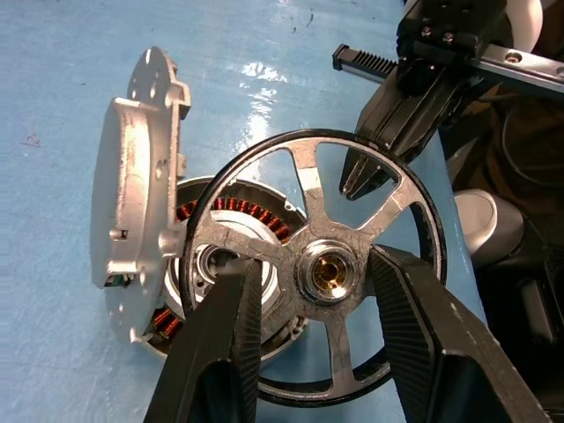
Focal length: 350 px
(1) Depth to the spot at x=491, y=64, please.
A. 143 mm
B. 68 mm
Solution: A
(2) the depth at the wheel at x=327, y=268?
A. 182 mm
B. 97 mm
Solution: B
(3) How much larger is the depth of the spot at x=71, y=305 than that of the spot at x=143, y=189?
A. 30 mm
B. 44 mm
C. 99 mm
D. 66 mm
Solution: D
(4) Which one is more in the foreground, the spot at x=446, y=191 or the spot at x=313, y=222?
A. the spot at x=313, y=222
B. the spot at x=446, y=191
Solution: A
